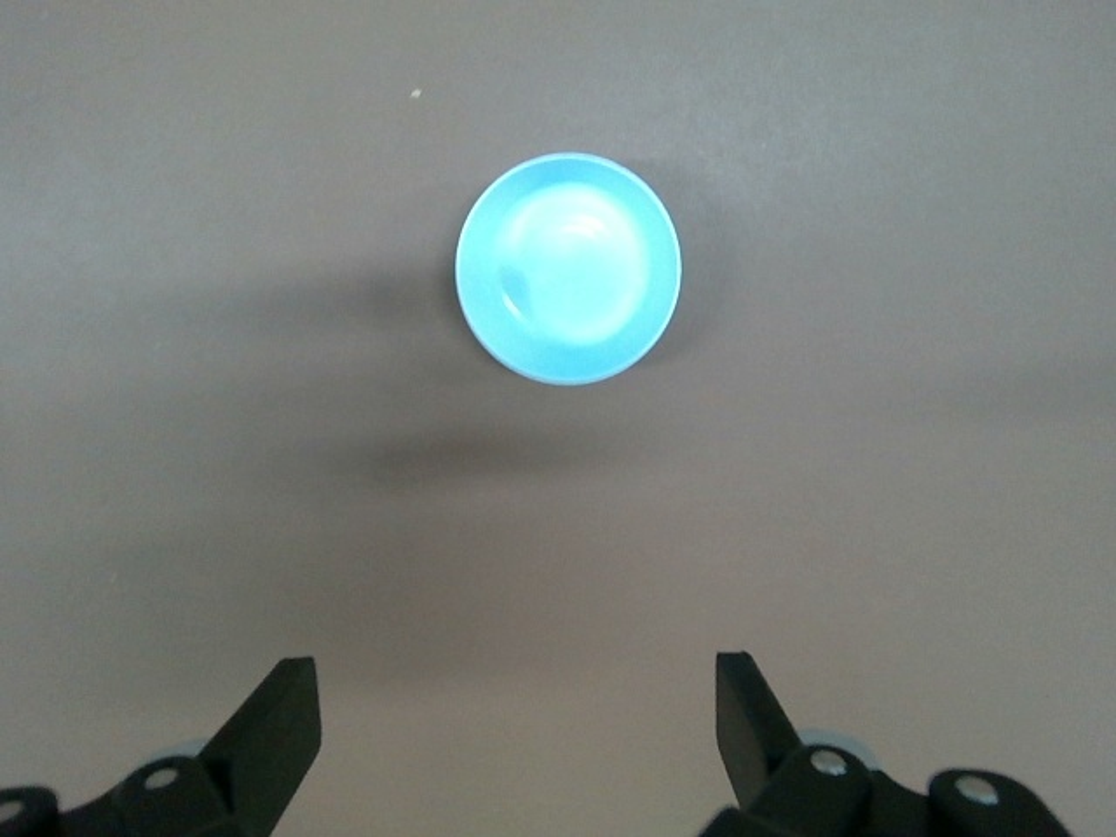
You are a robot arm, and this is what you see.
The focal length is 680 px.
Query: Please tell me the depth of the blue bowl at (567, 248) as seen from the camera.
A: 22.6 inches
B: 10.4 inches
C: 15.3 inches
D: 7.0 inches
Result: C
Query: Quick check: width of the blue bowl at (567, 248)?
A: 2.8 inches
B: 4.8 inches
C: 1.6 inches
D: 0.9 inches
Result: B
